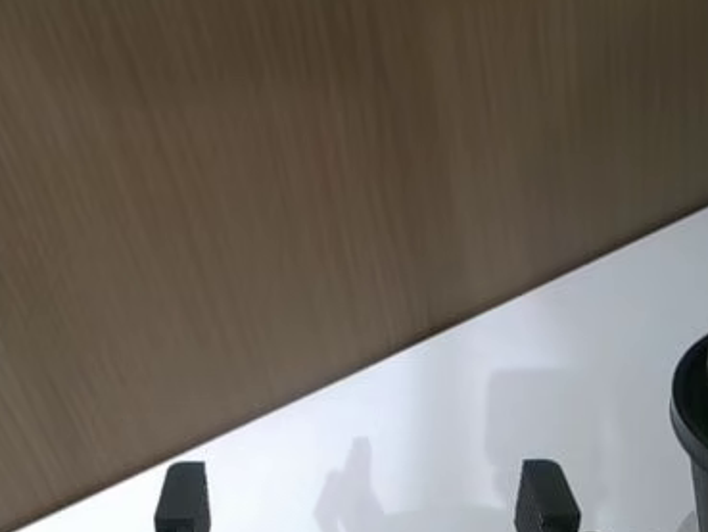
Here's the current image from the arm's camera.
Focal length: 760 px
Can you tell how far the point at x=167, y=102 is from the camera in cm? Number only. 34.5
Can you tell how far the point at x=271, y=143 is from the camera in cm? Number only. 37.4
Can you tell how far the point at x=436, y=31 is from the camera in cm? Number only. 40.0
Can you tell how far the point at x=246, y=106 is from the camera in cm? Number only. 36.3
Can you tell how far the point at x=45, y=256 is from the camera in cm? Number only. 33.8
Can you tell how far the point at x=152, y=398 is from the camera in cm? Number only. 38.4
